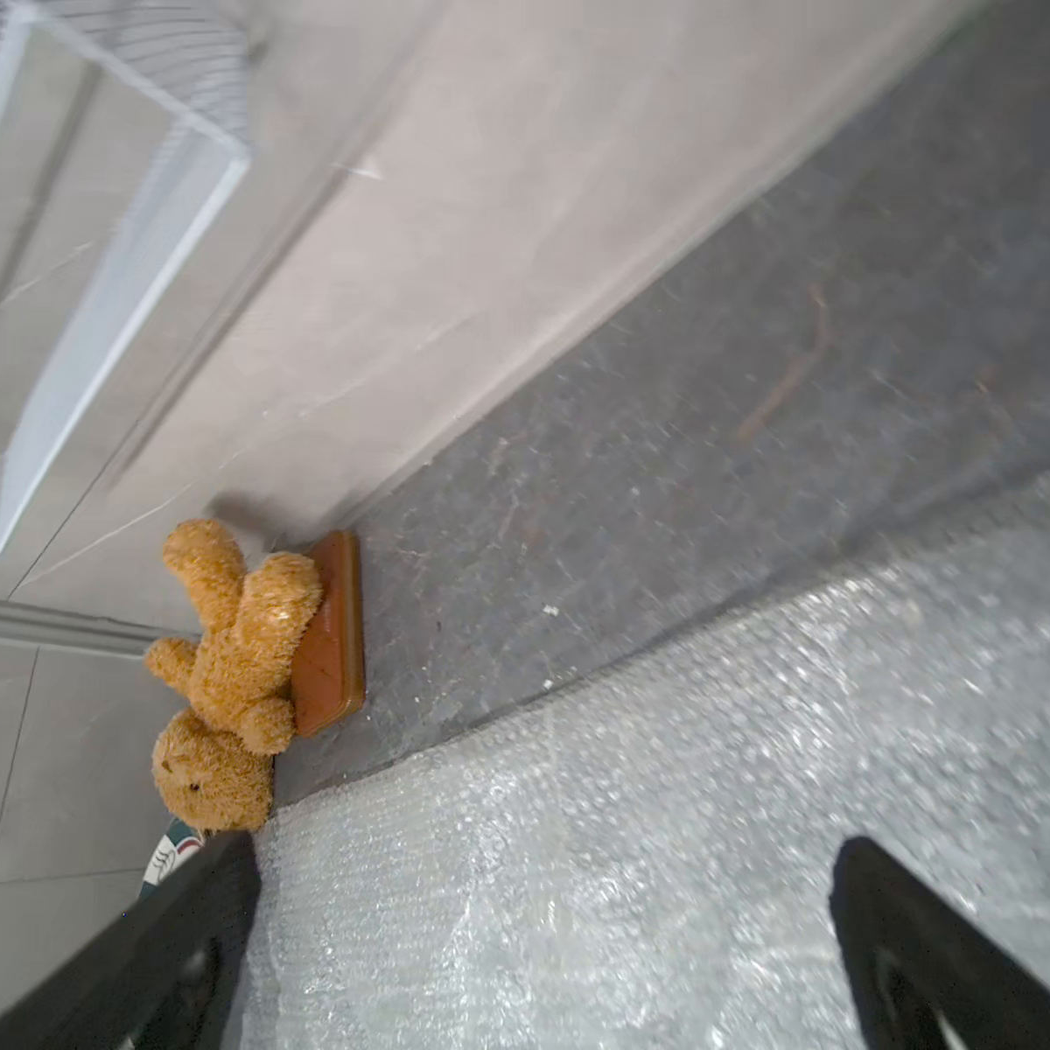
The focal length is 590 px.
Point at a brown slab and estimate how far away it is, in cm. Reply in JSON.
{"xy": [329, 672], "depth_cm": 58.2}
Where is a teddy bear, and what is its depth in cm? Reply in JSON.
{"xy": [224, 738], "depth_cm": 60.4}
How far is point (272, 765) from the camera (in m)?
0.644
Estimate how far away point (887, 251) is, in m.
0.378
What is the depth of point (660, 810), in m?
0.362
